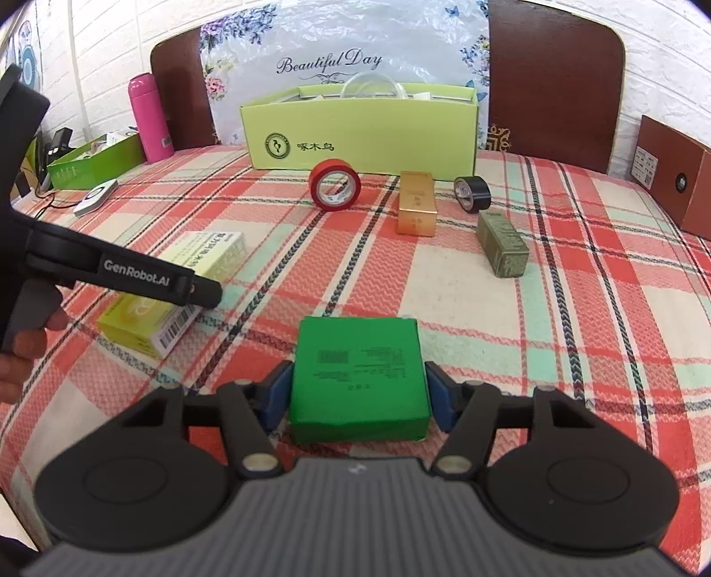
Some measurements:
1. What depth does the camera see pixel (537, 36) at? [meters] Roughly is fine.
0.30 meters
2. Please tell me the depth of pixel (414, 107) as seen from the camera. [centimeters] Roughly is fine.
29 centimeters
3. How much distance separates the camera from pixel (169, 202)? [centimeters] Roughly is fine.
37 centimeters
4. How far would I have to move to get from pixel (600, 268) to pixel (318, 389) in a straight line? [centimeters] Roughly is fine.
25 centimeters
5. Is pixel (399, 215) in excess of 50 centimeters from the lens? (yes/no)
No
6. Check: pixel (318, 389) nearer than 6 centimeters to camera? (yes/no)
No
